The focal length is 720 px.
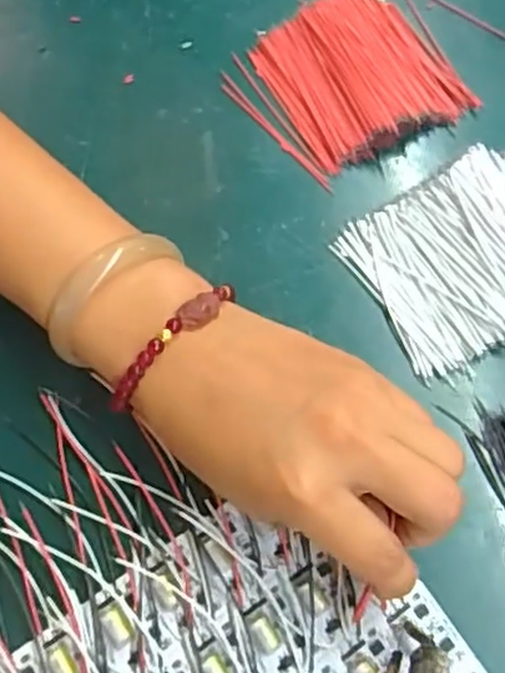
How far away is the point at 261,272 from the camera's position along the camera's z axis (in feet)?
1.121

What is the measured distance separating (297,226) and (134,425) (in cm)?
12.1

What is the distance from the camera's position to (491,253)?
1.059 feet

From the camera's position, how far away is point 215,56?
0.382 m

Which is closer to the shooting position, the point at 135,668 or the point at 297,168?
the point at 135,668

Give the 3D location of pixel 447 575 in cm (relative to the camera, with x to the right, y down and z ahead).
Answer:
(8.0, 9.7, 29.4)

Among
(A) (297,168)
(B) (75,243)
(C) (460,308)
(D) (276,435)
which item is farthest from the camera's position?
(A) (297,168)

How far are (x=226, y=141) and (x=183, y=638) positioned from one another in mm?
229

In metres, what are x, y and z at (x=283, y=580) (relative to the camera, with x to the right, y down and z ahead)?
(0.013, 0.097, 0.295)

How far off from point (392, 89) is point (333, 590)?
0.774 feet

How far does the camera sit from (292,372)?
255mm

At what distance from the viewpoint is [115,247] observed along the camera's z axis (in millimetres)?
275

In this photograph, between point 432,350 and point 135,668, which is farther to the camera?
point 432,350

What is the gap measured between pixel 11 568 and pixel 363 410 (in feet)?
0.515

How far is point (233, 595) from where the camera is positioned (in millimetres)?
293

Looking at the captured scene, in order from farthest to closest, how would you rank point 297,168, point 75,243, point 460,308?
point 297,168, point 460,308, point 75,243

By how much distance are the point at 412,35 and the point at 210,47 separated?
0.108 m

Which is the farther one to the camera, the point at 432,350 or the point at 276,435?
the point at 432,350

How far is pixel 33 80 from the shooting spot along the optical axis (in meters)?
0.377

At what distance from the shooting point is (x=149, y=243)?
0.282 metres

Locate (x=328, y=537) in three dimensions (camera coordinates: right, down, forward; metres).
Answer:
(0.026, 0.067, 0.242)

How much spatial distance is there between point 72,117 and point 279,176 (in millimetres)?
109

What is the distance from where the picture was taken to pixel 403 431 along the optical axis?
25.1cm
